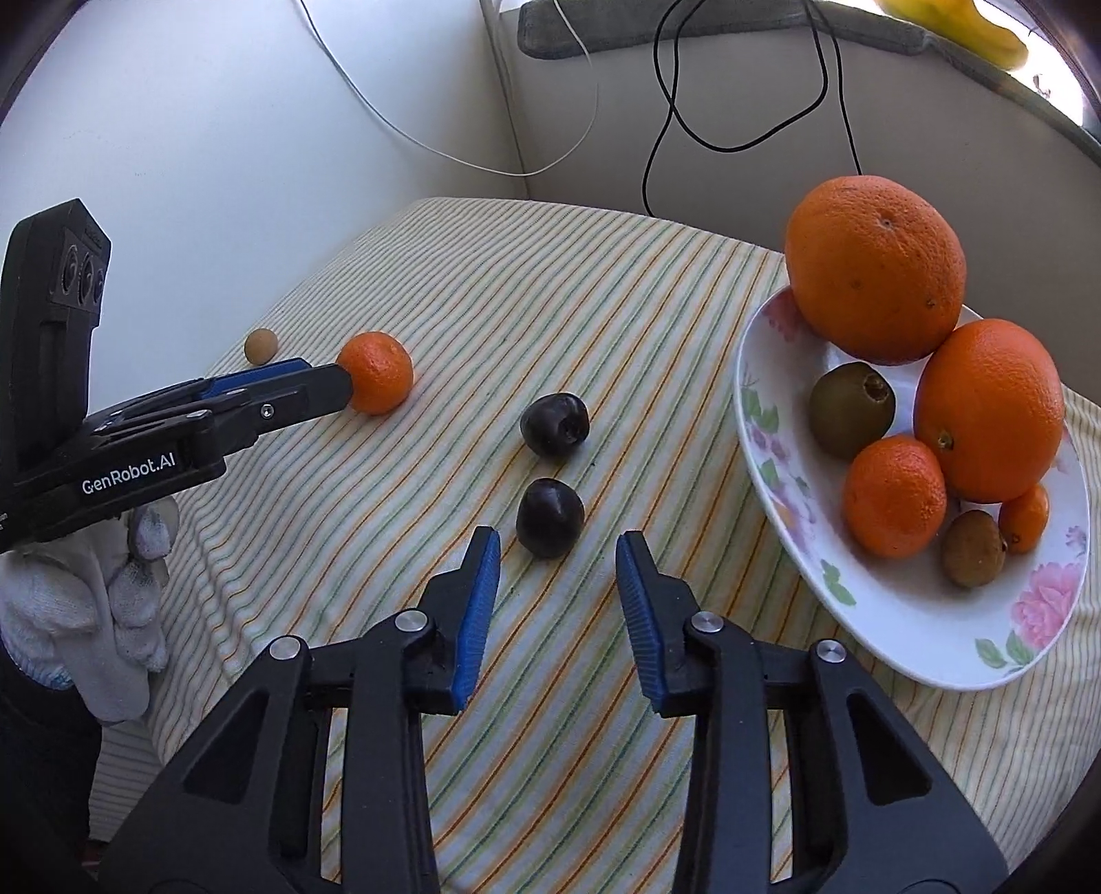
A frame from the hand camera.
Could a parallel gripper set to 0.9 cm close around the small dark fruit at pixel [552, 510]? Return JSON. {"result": false}
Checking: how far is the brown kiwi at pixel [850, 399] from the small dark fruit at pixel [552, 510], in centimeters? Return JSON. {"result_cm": 10.1}
